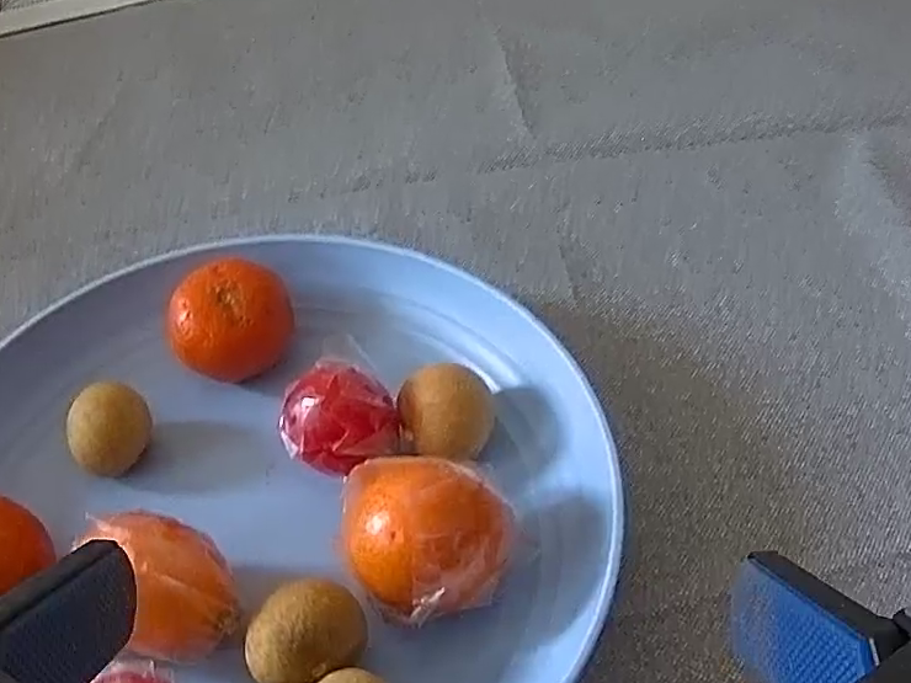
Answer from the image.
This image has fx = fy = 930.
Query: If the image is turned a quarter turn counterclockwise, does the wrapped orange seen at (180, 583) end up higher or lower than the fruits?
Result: lower
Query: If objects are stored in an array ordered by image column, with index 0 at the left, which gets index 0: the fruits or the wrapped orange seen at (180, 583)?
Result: the wrapped orange
